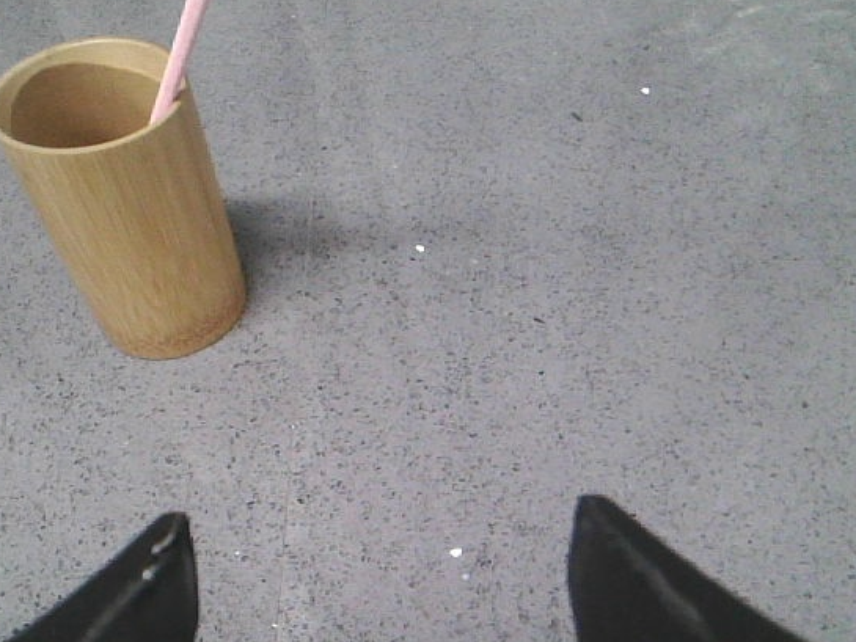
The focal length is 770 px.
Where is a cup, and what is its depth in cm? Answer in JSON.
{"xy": [124, 195], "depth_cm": 30.3}
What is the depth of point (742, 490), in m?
0.33
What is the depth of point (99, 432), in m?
0.36
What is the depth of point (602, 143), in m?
0.48
